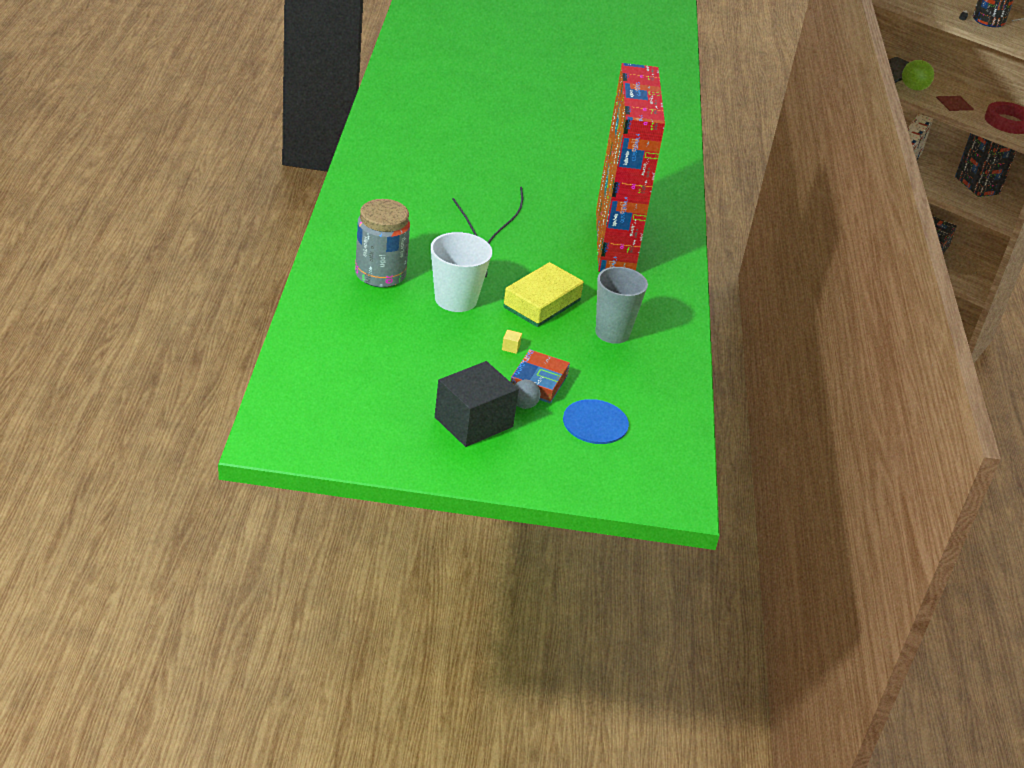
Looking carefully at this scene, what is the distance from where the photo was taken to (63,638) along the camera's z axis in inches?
102.23

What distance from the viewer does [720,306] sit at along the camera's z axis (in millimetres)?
3674

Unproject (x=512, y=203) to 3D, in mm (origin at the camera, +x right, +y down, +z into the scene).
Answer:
(1, -301, 2374)

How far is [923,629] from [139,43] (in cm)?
338.9

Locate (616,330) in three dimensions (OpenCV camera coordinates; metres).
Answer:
(0.153, -0.078, 2.080)

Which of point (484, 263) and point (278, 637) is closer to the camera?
point (484, 263)

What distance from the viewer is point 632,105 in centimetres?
210.9

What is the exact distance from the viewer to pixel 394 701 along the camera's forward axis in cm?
257.0

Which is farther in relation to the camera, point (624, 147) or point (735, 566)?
point (735, 566)

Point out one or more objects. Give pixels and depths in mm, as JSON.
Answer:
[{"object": "box", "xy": [629, 166], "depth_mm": 2123}, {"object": "sponge", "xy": [543, 294], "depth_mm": 2112}]

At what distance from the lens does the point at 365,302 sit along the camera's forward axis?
210.8cm

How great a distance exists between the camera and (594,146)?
255.8 centimetres

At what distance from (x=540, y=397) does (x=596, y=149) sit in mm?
734

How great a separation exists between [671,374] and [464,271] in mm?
334

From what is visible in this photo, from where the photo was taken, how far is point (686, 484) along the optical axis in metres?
1.872

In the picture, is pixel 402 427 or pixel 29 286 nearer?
pixel 402 427

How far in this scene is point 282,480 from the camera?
181.2 centimetres

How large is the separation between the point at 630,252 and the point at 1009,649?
1258 millimetres
